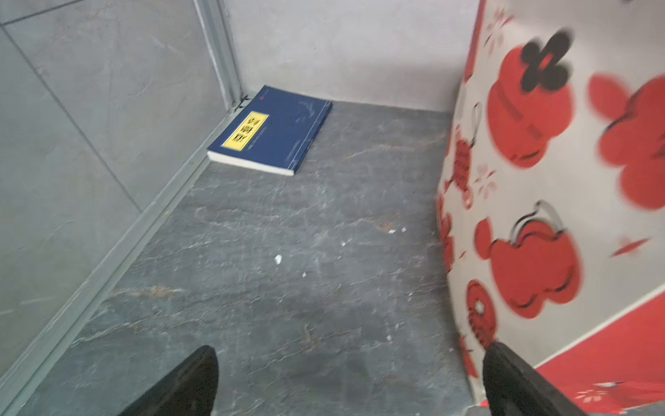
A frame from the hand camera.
I want to know how far the spot at <514, 58> is from the paper bag @ <593, 168>. Use cm. Answer in a sentence.
The actual distance between the spot at <514, 58> and the paper bag @ <593, 168> is close to 6.9cm.
distance from camera to the spot at <31, 48>? Use cm. Answer in a sentence.
From the viewpoint of this photo, the spot at <31, 48> is 27.1cm away.
Which one's further back, the paper bag @ <593, 168> or the spot at <121, 83>? Answer in a sentence.
Of the paper bag @ <593, 168> and the spot at <121, 83>, the one farther from the camera is the spot at <121, 83>.
Less than 28cm between the lens and the spot at <262, 50>? Answer yes or no.
No
Depth reading at the spot at <412, 170>? Use cm. Answer in a sentence.
Seen from the camera, the spot at <412, 170> lies at a depth of 37.8cm.
what is distance of the spot at <514, 58> to the camera
Use cm. Answer in a sentence.
The distance between the lens and the spot at <514, 58> is 13.3cm.
